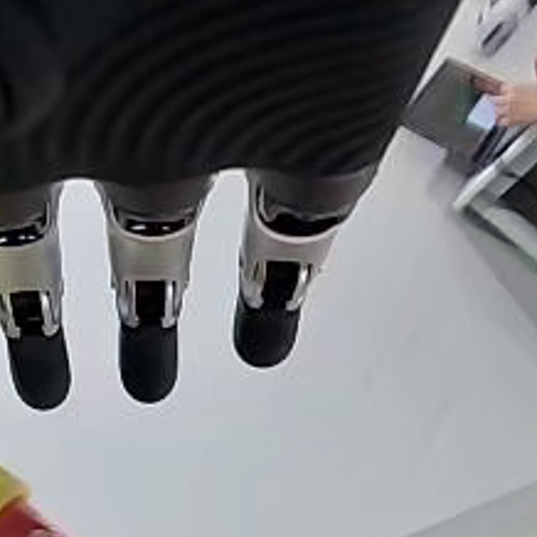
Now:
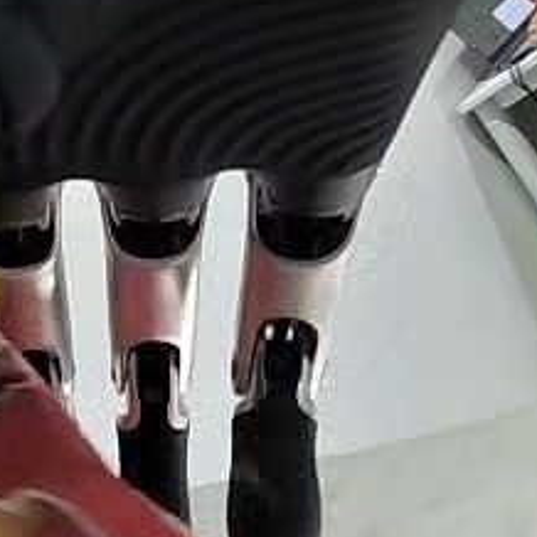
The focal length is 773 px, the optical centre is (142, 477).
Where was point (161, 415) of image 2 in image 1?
moved
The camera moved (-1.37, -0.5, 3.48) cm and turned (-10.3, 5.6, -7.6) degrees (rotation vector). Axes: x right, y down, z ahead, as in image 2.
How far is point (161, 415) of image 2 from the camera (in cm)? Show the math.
Same point in image 1: it moved, so can't triangulate
Depth by eye ≈ 15.2 cm
